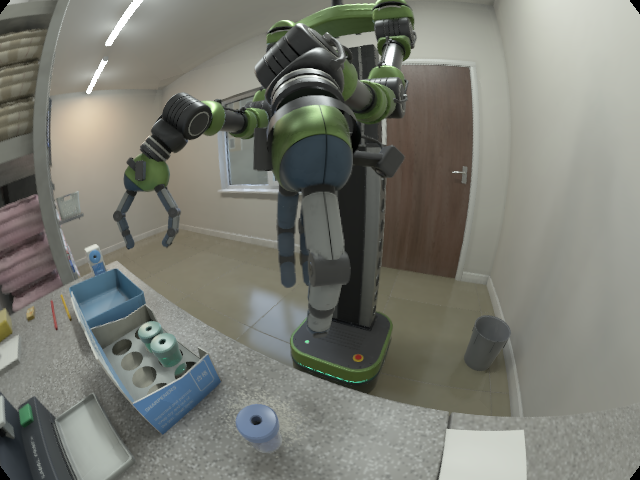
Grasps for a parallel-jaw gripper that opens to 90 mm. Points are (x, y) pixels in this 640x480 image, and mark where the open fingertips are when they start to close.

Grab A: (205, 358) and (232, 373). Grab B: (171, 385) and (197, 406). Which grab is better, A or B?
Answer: B

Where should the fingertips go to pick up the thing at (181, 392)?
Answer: [[94, 388], [127, 363]]

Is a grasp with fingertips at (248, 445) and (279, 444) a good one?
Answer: No

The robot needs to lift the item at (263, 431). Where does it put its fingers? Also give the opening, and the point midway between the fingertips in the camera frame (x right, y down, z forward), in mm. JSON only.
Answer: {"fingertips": [[234, 444], [290, 422]], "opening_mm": 59, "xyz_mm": [-53, 180, 162]}

